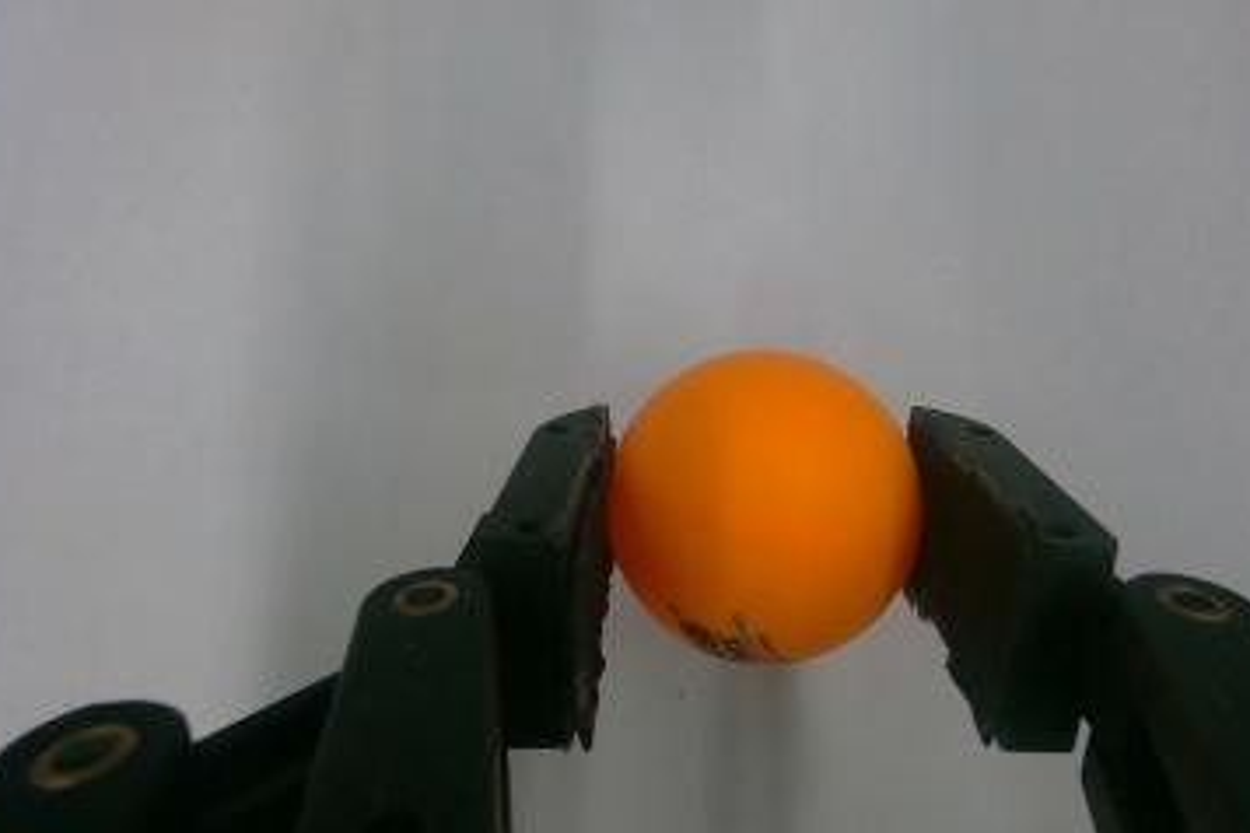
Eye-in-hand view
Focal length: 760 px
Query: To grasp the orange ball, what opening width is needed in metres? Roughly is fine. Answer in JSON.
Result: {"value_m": 0.03}
